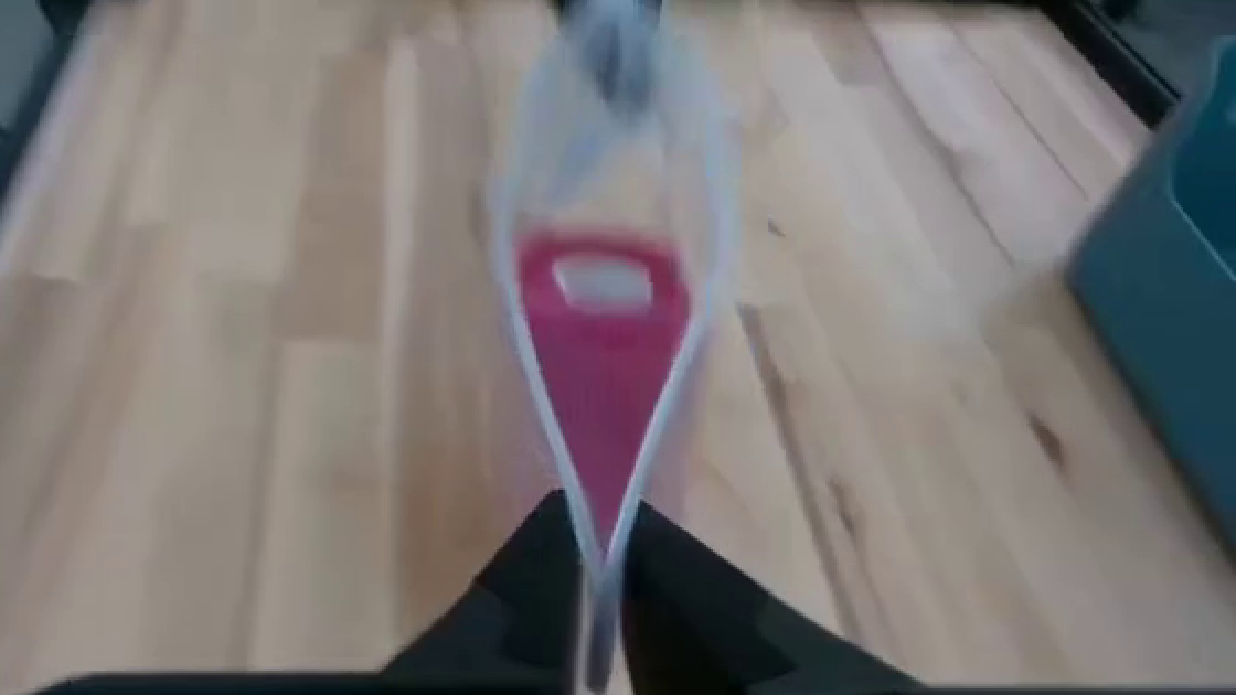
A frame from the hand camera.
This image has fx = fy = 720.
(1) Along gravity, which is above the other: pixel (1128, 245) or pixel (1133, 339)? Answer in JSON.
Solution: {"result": "pixel (1128, 245)"}
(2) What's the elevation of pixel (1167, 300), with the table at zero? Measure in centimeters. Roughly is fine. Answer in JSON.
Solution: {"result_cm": 5}
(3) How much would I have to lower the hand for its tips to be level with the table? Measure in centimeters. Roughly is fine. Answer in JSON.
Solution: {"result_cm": 17}
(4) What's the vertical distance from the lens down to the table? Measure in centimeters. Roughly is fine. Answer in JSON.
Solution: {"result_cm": 27}
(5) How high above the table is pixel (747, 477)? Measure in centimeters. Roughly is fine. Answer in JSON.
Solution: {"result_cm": 0}
